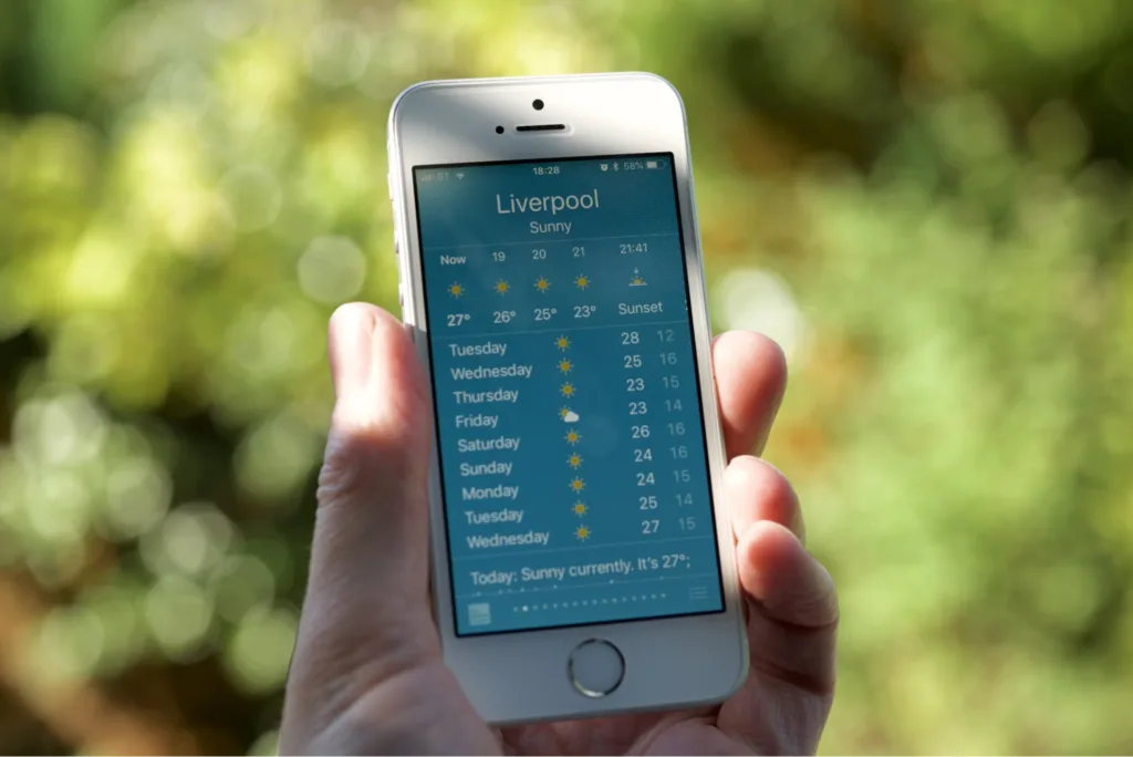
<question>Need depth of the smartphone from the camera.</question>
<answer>0.335 metres</answer>
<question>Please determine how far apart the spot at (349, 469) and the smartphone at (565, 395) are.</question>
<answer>0.051 metres</answer>
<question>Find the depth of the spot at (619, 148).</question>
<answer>0.345 metres</answer>
